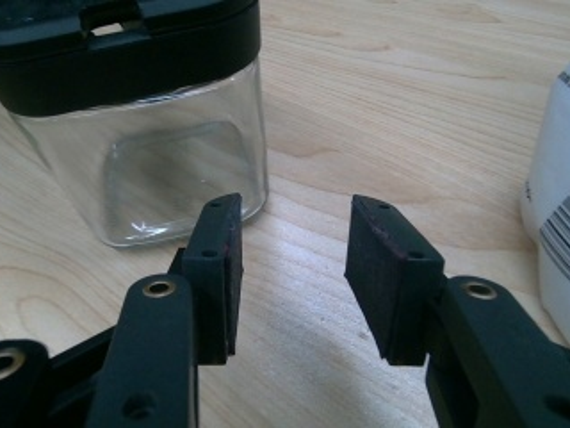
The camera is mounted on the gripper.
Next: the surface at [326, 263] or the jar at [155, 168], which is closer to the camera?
the jar at [155, 168]
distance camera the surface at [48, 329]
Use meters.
0.128m
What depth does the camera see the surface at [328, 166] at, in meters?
0.173m
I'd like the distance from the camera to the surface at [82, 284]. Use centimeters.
13.9cm
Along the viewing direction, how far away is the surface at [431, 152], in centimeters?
17.6cm
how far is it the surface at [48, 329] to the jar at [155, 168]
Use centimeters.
6.9cm
